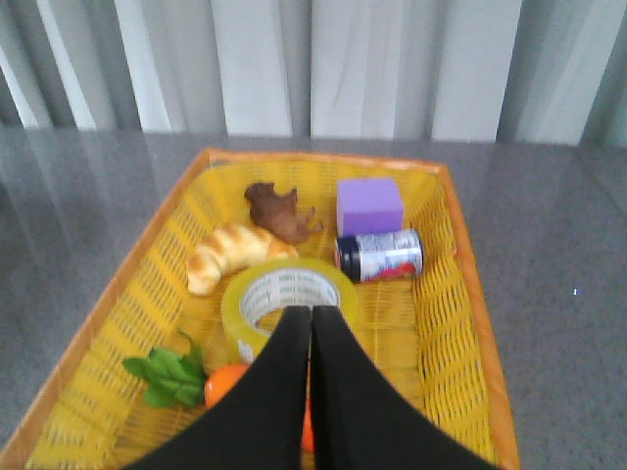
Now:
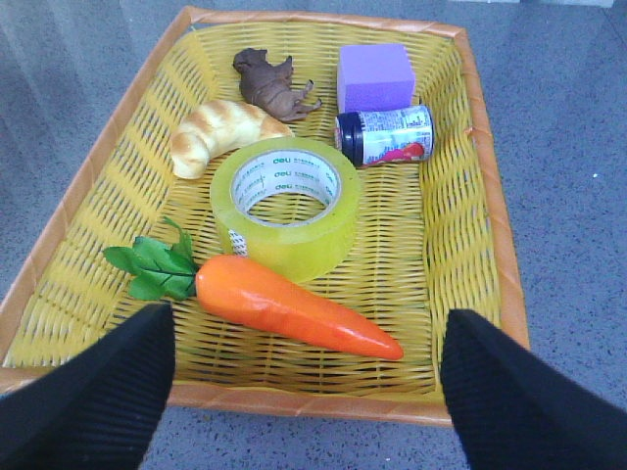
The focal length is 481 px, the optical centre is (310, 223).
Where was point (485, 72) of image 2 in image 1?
[468, 200]
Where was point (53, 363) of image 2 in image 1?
[69, 466]
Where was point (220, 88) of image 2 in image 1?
[233, 214]
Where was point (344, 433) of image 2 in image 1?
out of view
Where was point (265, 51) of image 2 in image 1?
[272, 184]
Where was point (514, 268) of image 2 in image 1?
[500, 378]
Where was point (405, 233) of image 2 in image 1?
[401, 344]
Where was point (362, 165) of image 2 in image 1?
[360, 282]
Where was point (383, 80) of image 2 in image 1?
[376, 208]
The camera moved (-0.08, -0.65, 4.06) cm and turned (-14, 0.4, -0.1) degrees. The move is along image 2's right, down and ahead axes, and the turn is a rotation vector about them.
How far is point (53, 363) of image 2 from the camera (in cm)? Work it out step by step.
In image 1: (69, 466)
Lens distortion: small
Corrected for the turn = (69, 466) rotated by (14, -0.4, 0.1) degrees = (85, 332)
Parallax in x = 85 - 53 = 32 px
Pixels from centre = 85 - 310 = -225 px
Depth = (focal length · move right - pixels from centre · move ahead) / parallax = (481 · (-0.08) - (-225) · 4.06) / 32 = (-38.48 - (-913.5)) / 32 = 875.02 / 32 = 27.3 cm
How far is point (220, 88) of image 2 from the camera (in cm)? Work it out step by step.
In image 1: (233, 214)
Lens distortion: small
Corrected for the turn = (233, 214) rotated by (14, -0.4, 0.1) degrees = (227, 93)
Parallax in x = 227 - 220 = 7 px, too small to triangulate
Estimated depth ≈ 46.6 cm
